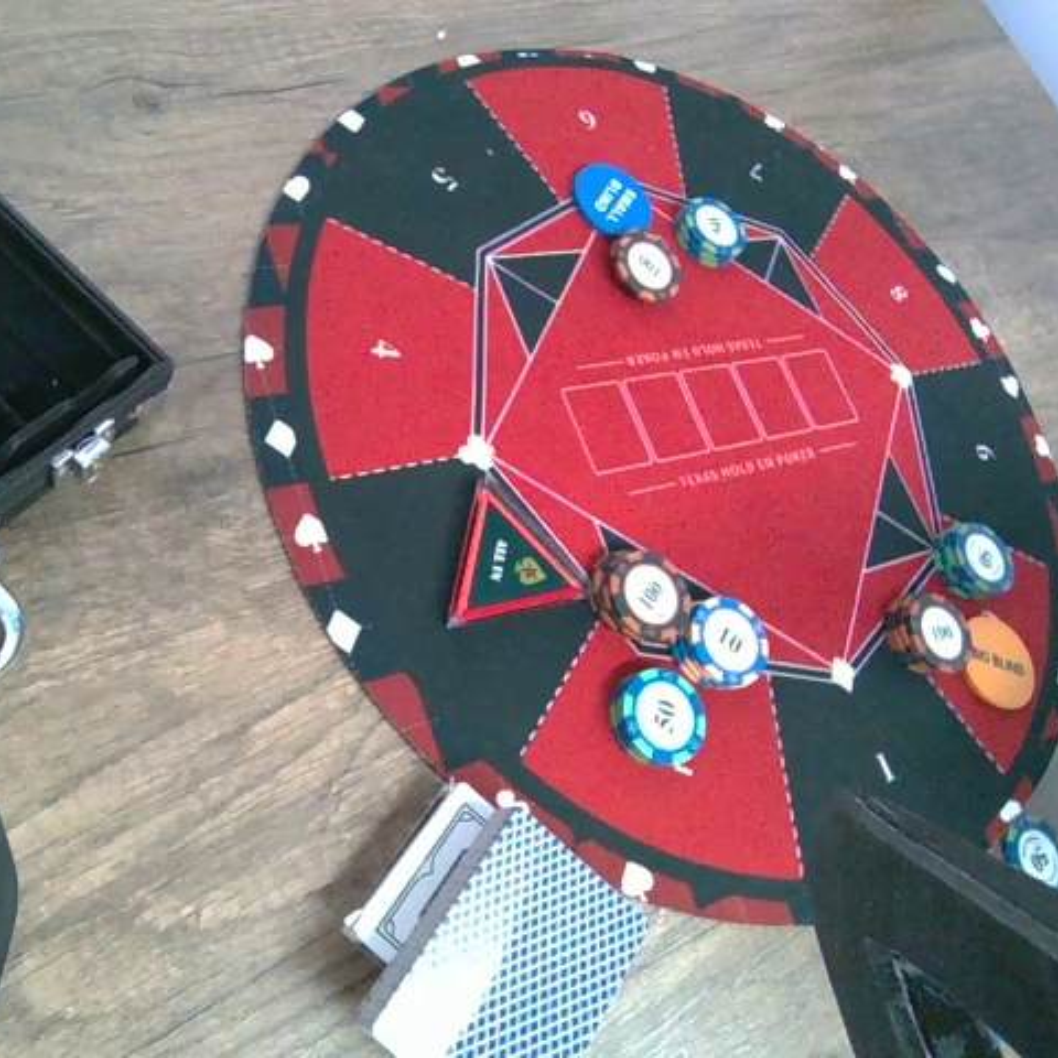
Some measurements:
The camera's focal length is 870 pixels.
Q1. For a person standing opposite the camera and facing it, which side of the triangle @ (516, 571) is the orange disc @ (1001, 666) on from their point of view, left or right?
A1. Left.

Q2. If a person described the orange disc @ (1001, 666) as being to the left of the triangle here, did they make an error?
A2. Yes.

Q3. If you pan a magnifier upward starting at the photo's bottom edge, which of the blue disc @ (609, 197) or the triangle does it pass over first?
A3. The triangle.

